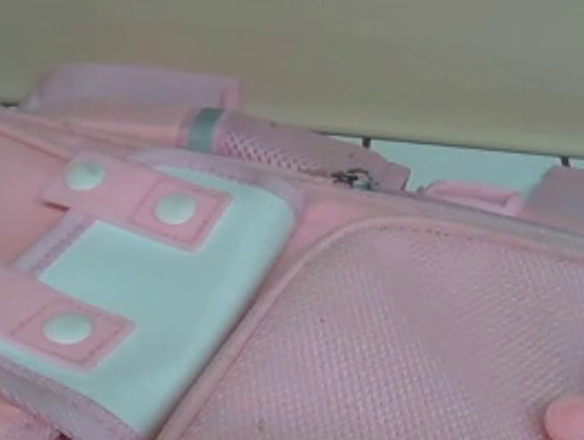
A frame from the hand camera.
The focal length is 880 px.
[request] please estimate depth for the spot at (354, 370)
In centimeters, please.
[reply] 20.9 centimetres
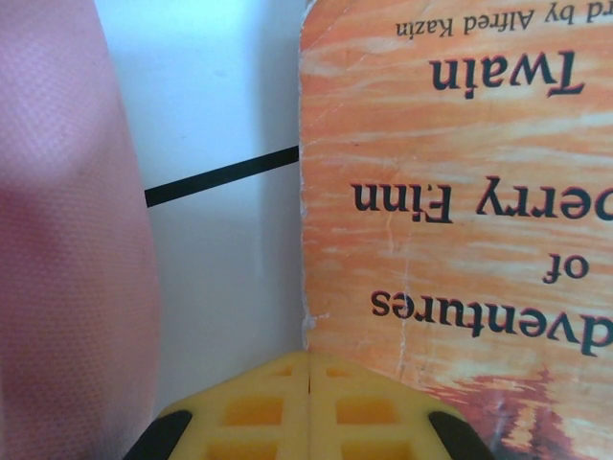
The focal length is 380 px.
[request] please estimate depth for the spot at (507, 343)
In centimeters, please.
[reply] 7.4 centimetres
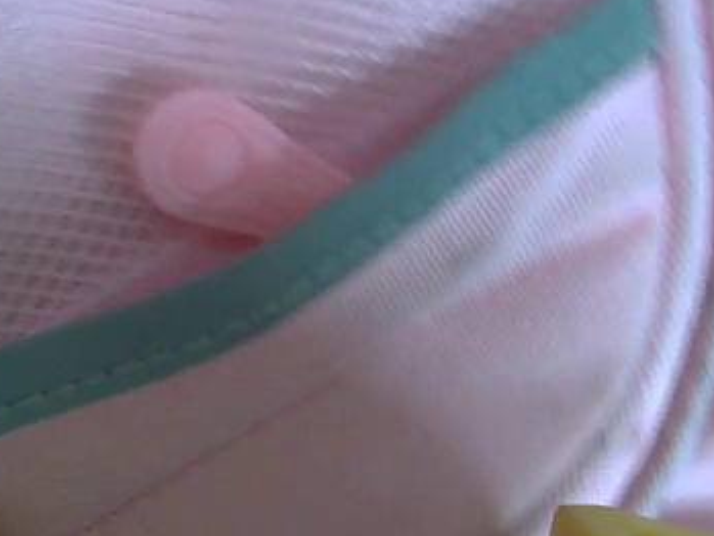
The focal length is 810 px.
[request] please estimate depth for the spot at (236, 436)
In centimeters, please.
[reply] 9.8 centimetres
